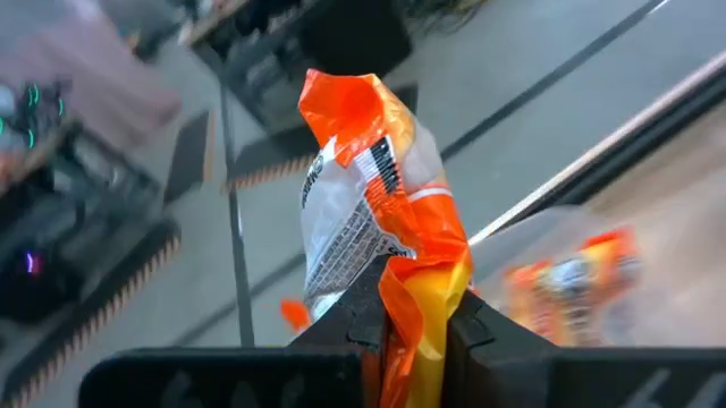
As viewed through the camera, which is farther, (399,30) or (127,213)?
(127,213)

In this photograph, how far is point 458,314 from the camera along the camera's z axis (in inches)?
2.74

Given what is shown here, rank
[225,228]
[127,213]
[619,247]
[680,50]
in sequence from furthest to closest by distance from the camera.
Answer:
[127,213]
[225,228]
[680,50]
[619,247]

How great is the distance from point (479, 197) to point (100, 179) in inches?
112.86

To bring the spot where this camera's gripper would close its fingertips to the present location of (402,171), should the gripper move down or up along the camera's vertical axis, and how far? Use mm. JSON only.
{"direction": "up", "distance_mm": 29}

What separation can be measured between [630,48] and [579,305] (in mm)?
1903

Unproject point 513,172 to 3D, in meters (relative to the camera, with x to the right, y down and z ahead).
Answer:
(0.597, -0.141, 1.490)

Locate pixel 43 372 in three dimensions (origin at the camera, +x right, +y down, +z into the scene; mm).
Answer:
(-1926, 985, 2173)

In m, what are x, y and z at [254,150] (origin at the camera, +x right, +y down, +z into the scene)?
(-0.800, -0.410, 2.630)

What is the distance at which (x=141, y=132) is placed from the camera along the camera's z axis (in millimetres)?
3777

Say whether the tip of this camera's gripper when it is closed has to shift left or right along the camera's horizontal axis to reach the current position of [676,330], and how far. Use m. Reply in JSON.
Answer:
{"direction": "right", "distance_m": 0.190}

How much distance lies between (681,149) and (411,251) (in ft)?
1.110

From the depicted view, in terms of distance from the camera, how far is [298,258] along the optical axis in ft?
5.565

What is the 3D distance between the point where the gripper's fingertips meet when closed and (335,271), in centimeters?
2.3

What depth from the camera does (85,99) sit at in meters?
3.460

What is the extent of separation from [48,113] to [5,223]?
31.76 inches

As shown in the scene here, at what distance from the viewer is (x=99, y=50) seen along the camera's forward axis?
3444 millimetres

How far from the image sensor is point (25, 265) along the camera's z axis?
2.415m

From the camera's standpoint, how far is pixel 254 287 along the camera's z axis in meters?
1.727

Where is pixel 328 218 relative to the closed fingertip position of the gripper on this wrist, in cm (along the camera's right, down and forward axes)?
(-2.3, -1.6, 1.2)

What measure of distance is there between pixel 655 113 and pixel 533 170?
1.202 meters

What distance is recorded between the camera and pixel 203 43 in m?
2.200

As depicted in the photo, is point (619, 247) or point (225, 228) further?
point (225, 228)

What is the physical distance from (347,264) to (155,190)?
11.278 feet

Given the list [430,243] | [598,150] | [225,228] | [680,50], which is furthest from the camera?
[225,228]

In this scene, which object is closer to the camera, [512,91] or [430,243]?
[430,243]

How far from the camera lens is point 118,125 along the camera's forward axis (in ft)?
11.997
